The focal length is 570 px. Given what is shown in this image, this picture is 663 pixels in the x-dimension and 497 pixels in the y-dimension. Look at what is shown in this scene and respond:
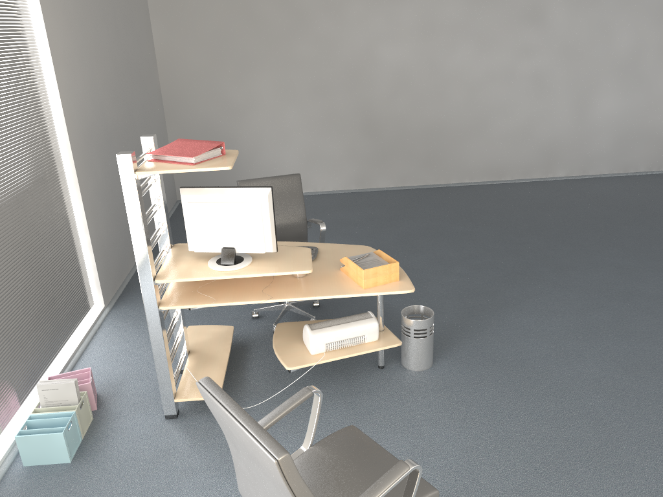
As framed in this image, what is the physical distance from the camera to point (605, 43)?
282 inches

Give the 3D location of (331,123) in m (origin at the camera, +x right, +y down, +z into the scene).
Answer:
(0.00, -1.59, 7.32)

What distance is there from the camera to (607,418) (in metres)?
3.18

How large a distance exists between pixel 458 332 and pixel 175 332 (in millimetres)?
1963

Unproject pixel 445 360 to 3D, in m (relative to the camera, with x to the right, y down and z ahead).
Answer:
(0.75, 0.74, 3.79)

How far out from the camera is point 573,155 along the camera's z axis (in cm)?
766

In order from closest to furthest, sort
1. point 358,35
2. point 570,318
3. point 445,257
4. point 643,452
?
point 643,452 < point 570,318 < point 445,257 < point 358,35

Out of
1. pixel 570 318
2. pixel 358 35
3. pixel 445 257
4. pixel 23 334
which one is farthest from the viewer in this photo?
pixel 358 35

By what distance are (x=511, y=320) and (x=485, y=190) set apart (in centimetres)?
348

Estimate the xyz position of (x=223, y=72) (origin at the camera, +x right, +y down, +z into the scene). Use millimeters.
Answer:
(-1325, -2147, 7013)

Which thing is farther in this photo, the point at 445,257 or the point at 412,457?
the point at 445,257

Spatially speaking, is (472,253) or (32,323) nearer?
(32,323)

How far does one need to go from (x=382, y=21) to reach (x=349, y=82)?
805 mm

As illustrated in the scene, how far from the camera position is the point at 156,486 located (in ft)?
9.38

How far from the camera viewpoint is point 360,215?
6.69m

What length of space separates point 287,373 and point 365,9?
486cm

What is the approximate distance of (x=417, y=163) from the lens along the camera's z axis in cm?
757

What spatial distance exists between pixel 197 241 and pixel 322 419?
48.6 inches

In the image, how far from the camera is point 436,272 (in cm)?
511

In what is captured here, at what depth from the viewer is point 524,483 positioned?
109 inches

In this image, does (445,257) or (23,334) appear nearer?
(23,334)

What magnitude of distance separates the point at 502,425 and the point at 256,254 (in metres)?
1.67

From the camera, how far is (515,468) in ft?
9.38
